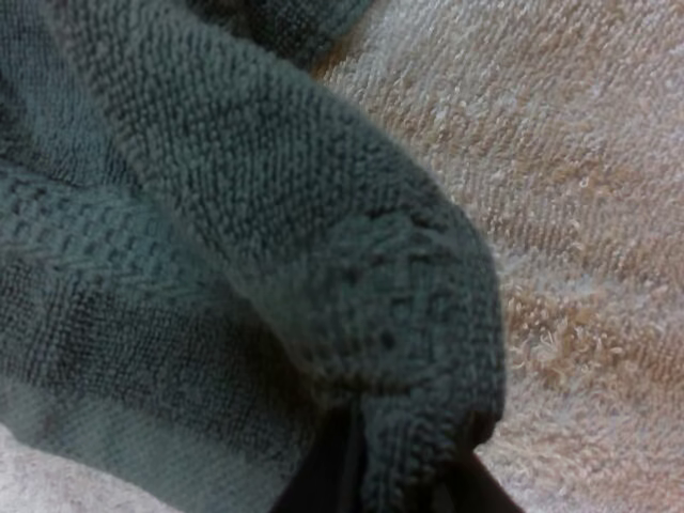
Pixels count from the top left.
What is the distance between the camera and point (x=492, y=51)? Measure in m. Just the number. 0.177
Can you tell how far point (x=348, y=260) is from the camera? Measure in m. Just the number. 0.111
Given point (x=138, y=98) and point (x=29, y=208), return the one closer to the camera. point (x=138, y=98)
Estimate, in the real 3D scene, the distance from point (x=29, y=208) to point (x=138, y=98). Measure in m. Just the number. 0.054
Find the depth of point (x=3, y=109). Measure in m. Just the number. 0.168
What distance separates point (x=348, y=260) from point (x=492, y=51)? Measure in m. Just the number. 0.096
Estimate how far from the lens point (x=89, y=397) is. Measure in m. Just the number. 0.166
